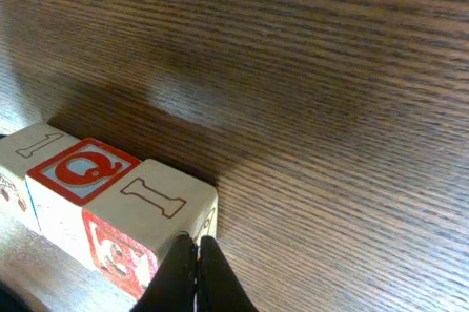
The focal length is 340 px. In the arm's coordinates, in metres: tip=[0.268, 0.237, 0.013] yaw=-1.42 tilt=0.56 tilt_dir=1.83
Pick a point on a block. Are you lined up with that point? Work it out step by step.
Block: at (32, 145)
Spot straight below the gripper: (225, 211)
Gap right in the image ≈ -0.078 m
Gap up in the image ≈ 0.007 m
Image right, in the arm's axes = (cos(yaw), sin(yaw)) = (cos(-1.42), sin(-1.42)) = (0.150, -0.989)
Image up, in the arm's axes = (-sin(yaw), cos(yaw)) = (0.989, 0.150)
Move = gap right · image right + gap up · image up = -0.078 · (0.150, -0.989) + 0.007 · (0.989, 0.150) = (-0.005, 0.078) m
Goal = tip + move = (0.268, 0.237) + (-0.005, 0.078) = (0.263, 0.315) m
Length of the move = √((-0.005)² + 0.078²) = 0.078 m
Lined up (within 0.02 m)? 0.078 ≥ 0.02, so no
